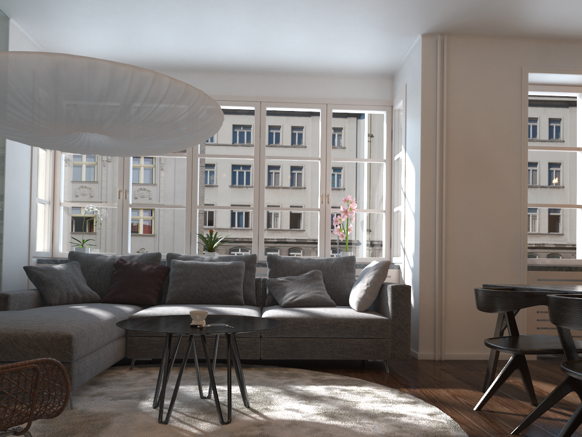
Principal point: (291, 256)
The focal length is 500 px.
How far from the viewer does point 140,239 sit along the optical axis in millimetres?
60639

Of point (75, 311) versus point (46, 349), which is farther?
point (75, 311)

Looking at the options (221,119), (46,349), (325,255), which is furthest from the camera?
(325,255)

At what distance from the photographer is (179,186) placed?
198 ft

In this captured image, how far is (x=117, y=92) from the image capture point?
2.26m

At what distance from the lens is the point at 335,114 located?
58337mm

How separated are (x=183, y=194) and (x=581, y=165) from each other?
50334mm

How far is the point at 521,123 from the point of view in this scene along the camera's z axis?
4.37m

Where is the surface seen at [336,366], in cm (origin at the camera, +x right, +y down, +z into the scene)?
(36, 86, 391)

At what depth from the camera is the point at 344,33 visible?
4333 millimetres

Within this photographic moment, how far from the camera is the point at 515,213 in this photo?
14.3 feet

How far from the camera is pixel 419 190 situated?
14.2ft

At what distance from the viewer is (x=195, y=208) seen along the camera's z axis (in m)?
5.14

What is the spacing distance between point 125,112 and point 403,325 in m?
2.40

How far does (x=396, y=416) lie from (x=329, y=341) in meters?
1.14

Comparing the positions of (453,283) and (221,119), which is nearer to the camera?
(221,119)

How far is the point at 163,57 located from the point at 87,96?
2953 mm

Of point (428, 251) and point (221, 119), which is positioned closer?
point (221, 119)

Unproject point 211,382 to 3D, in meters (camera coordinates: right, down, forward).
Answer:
(-0.38, 0.61, 2.42)

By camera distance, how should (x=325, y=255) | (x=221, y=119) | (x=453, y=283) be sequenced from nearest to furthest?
(x=221, y=119), (x=453, y=283), (x=325, y=255)

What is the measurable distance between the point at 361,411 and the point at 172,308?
70.9 inches

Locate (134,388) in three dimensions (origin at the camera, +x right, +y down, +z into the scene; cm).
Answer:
(-95, 81, 306)

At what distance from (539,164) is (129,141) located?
170ft
